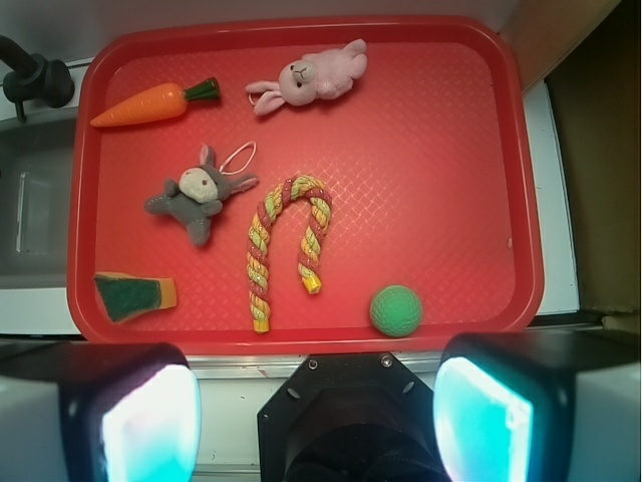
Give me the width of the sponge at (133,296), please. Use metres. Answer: 0.031 m
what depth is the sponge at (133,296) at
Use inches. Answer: 10.4 in
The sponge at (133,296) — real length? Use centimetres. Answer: 6.1 cm
